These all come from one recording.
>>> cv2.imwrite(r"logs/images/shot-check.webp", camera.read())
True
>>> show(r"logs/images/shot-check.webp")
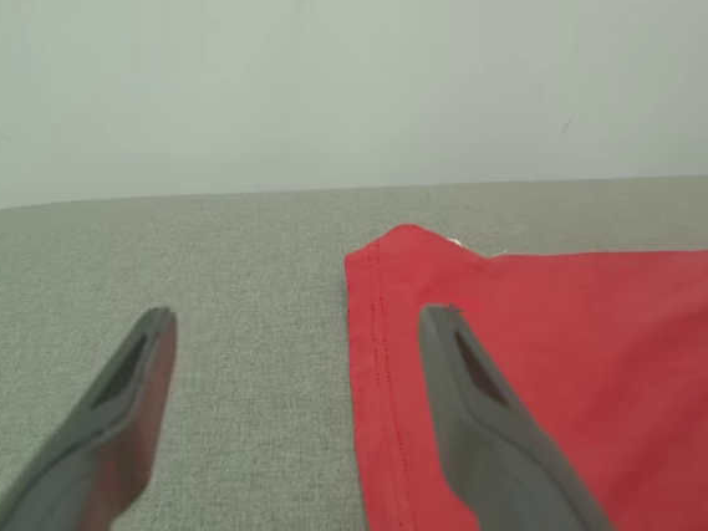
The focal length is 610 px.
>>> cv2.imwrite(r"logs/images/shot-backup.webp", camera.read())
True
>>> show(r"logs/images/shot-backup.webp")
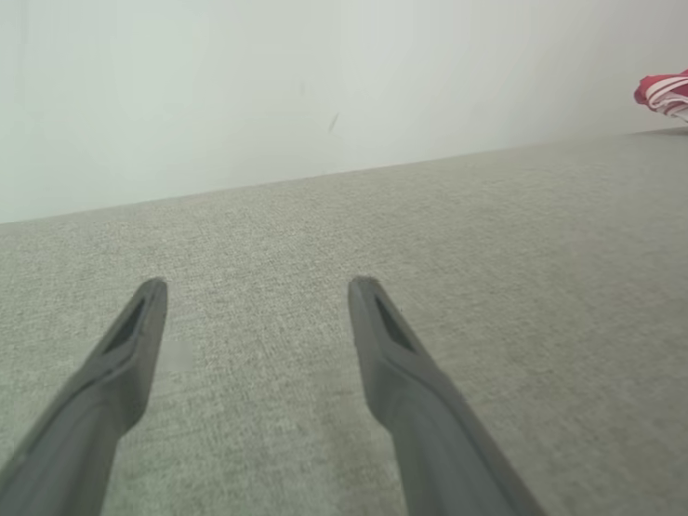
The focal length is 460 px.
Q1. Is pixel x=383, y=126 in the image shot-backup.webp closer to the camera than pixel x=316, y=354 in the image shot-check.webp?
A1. No

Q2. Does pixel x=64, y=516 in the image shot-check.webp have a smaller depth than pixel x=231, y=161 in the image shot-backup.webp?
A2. Yes

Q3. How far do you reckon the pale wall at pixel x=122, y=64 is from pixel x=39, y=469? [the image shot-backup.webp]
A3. Approx. 0.419 m

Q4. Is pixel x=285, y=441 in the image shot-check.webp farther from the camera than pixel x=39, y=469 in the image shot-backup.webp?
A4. Yes

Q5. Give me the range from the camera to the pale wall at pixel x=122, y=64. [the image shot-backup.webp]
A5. Approx. 0.383 m

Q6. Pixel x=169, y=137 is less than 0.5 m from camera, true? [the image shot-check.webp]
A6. No

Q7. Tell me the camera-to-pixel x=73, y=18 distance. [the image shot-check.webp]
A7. Approx. 0.575 m

